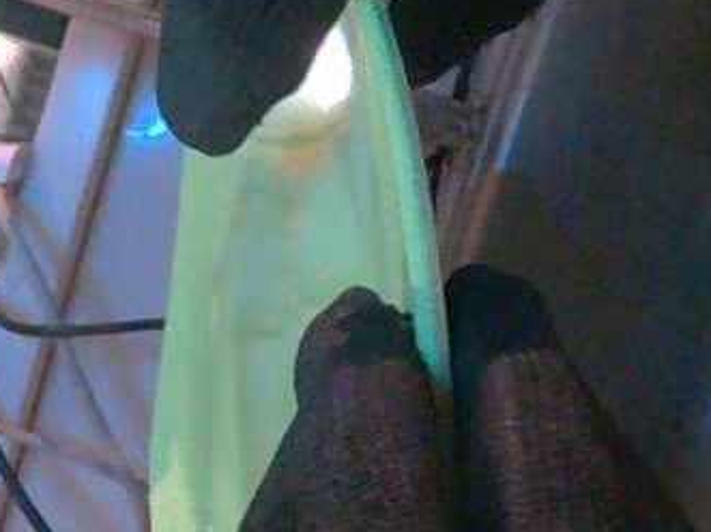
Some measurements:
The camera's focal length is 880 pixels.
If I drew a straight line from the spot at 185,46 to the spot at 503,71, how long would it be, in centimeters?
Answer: 35.7 cm
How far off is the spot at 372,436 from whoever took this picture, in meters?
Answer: 0.069 m
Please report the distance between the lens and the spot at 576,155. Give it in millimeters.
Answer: 447 mm
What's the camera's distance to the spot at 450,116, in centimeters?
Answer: 46.8 cm
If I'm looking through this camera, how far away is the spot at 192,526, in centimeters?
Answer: 26.1 cm
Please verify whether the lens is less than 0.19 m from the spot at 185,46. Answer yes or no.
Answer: yes
